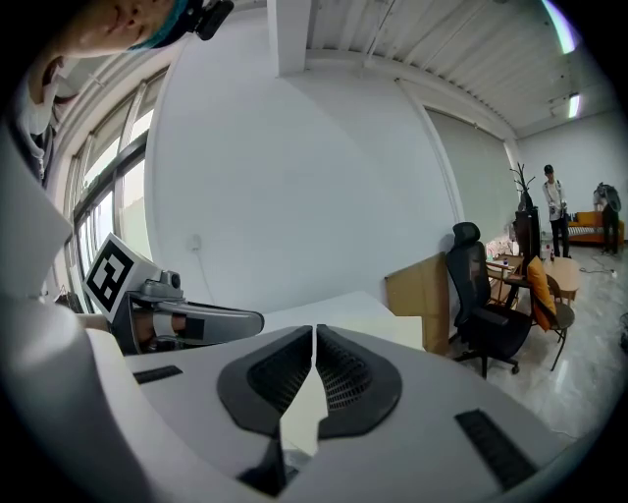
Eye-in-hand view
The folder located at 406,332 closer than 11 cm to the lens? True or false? False
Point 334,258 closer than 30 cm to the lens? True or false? False
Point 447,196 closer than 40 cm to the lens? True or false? False
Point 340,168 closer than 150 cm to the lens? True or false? True
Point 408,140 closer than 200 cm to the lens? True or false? True
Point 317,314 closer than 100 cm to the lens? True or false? True
